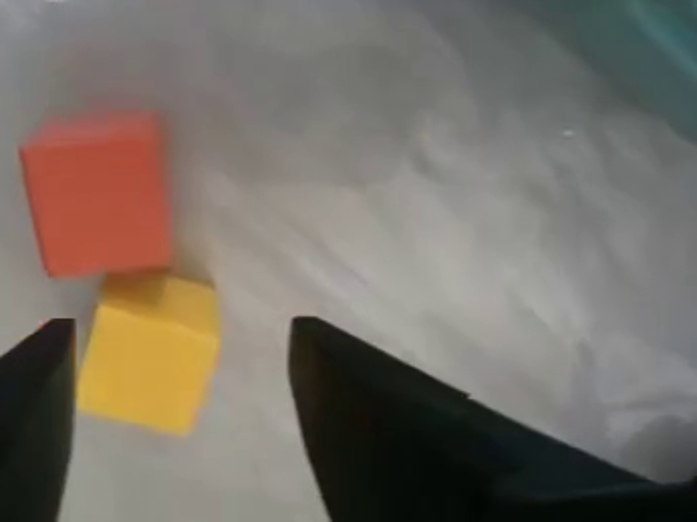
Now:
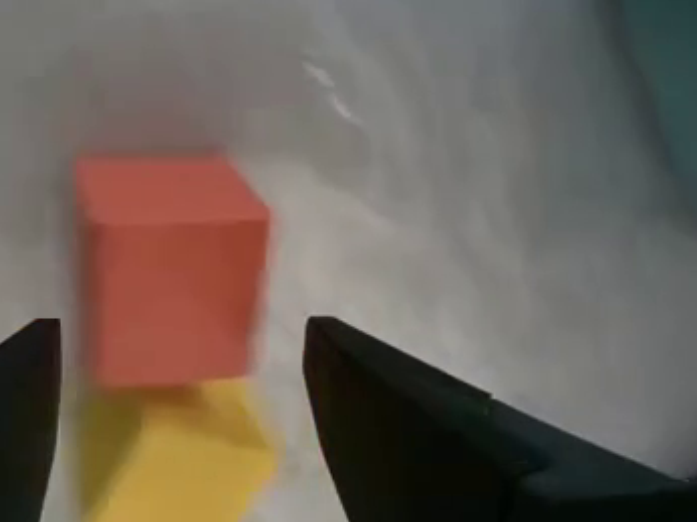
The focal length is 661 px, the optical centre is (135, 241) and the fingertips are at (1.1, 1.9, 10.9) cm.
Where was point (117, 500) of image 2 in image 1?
[88, 370]
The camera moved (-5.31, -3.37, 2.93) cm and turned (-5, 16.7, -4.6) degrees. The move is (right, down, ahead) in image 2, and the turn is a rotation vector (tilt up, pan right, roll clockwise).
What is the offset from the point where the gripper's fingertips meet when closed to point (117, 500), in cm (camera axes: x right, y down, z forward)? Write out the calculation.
In image 1: (88, 370)
Lens distortion: small
Without the rotation = (88, 370) rotated by (5, -16.7, 4.6) degrees = (-122, 305)
Shift in x = -122 - 117 = -239 px
Pixels from centre = -122 - 135 = -257 px
Depth = (focal length · move right - pixels from centre · move ahead) / shift = (661 · (-5.31) - (-257) · 2.93) / (-239) = (-3509.91 - (-753.01)) / (-239) = -2756.9 / (-239) = 11.5 cm
Right of the camera = (x - centre x) · depth / focal length = (117 - 135) · 11.5 / 661 = -0.3 cm
Down from the camera = (y - centre y) · depth / focal length = (500 - 241) · 11.5 / 661 = 4.5 cm
Offset = (right, down, depth) - fingertips = (-0.3, 4.5, 11.5) - (1.1, 1.9, 10.9) = (-1.4, 2.6, 0.6) cm
Would the fingertips close on that exact spot? no
